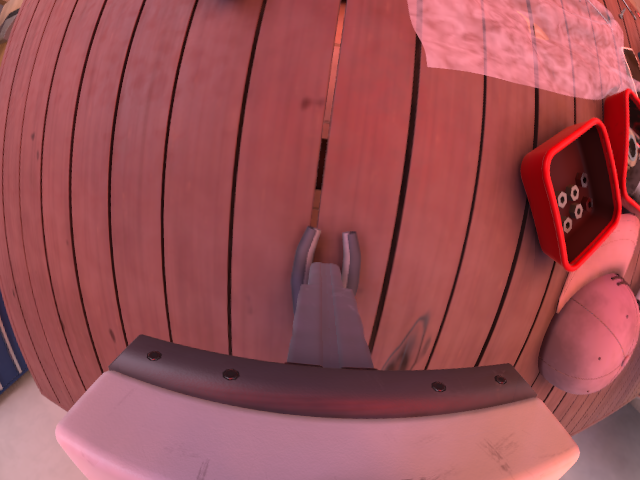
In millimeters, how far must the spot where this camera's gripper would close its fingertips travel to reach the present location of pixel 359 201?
66

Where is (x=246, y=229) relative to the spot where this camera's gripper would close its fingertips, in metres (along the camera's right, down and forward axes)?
(-0.062, -0.037, 0.011)

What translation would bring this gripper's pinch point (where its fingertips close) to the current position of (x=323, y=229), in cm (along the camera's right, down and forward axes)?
(0.0, -3.7, 1.1)

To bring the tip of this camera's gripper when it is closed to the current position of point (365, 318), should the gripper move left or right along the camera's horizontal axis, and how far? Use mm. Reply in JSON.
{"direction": "right", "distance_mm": 38}

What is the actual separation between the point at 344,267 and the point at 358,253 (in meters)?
0.016

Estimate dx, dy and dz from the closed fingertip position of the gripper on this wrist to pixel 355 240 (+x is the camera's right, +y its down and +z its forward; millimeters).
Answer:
(24, -28, 1)

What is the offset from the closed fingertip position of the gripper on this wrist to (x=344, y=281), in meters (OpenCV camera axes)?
(0.017, 0.004, 0.008)

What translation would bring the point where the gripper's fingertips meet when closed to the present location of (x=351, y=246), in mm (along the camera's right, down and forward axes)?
(21, -24, 1)

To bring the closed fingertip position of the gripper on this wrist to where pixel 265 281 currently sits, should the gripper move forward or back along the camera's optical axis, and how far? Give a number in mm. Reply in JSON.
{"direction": "forward", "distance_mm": 21}

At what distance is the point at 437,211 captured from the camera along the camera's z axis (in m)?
0.213

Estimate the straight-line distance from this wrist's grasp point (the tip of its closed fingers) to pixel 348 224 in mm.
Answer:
47

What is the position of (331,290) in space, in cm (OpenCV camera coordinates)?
(0.7, 2.9, 15.6)

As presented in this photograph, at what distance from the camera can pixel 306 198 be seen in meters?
0.211

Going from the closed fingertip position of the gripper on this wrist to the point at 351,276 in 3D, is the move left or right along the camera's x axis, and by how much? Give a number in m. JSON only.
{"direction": "right", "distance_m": 0.022}

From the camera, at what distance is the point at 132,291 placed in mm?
232

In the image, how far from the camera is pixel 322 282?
0.166m

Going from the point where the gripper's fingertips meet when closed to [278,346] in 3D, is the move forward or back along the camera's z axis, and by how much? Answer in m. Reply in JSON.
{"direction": "forward", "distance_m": 0.037}

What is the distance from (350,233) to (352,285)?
41mm

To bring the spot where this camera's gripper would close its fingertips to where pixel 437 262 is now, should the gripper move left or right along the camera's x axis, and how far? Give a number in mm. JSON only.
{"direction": "right", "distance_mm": 100}
